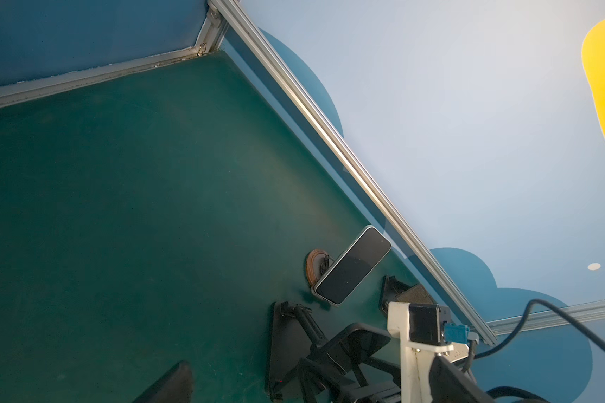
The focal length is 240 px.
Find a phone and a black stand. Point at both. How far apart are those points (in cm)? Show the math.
Phone: at (356, 262), depth ≈ 39.7 cm
Black stand: at (309, 359), depth ≈ 25.6 cm
Gap in the image plane ≈ 10.8 cm
Depth gap = 39.7 − 25.6 = 14.1 cm
Straight-line distance = √(gap in the image plane² + depth gap²) = √(10.8² + 14.1²) = 17.8 cm
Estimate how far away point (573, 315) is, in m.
0.690
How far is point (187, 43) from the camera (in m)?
0.477
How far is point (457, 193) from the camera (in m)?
0.585
